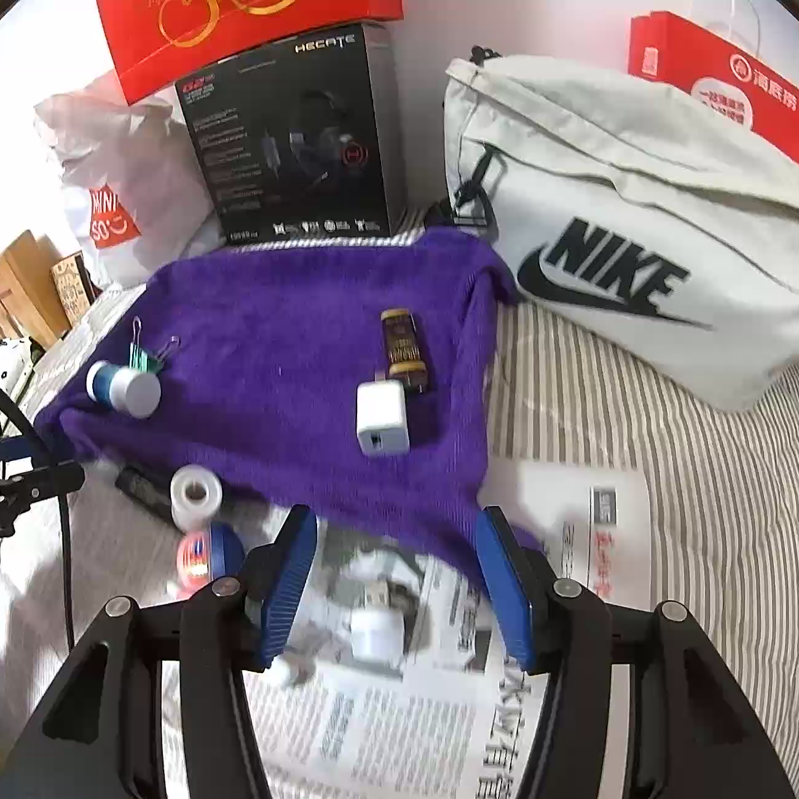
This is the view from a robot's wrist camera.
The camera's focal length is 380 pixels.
> To bring the charger plug at pixel <383, 418> to the tape roll at pixel <195, 492>, is the motion to the right or to the left in the image?
Left
> Does the charger plug at pixel <383, 418> span less than 0.4 inches in width? Reply YES or NO.
NO
> Which way must the lighter at pixel <404, 351> move to reach the sling bag at pixel <665, 246>, left or right?
Right
> Direction in the image for moving the tape roll at pixel <195, 492> to the sling bag at pixel <665, 246>? Answer up or down.
Up
> From what you can see on screen, is the charger plug at pixel <383, 418> up or down from the sling bag at pixel <665, 246>?
Down
> The lighter at pixel <404, 351> stays where it is. Does the tape roll at pixel <195, 492> need to move up or down in the image to get there?
Up
